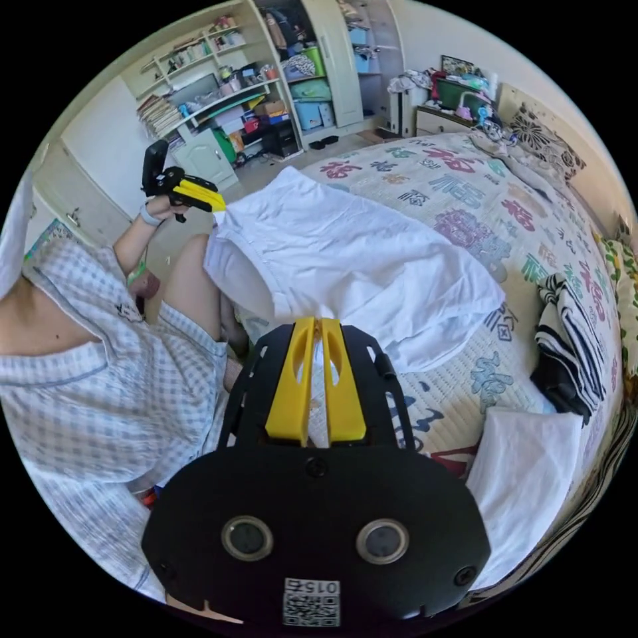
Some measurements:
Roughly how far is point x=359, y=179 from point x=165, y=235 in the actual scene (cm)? 224.5 centimetres
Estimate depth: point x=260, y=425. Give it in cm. 6.1 centimetres
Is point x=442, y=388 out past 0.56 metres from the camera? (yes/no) No
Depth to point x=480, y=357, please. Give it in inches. 8.7 inches
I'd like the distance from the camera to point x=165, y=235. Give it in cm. 154.3 centimetres
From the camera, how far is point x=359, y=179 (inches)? 16.0 inches
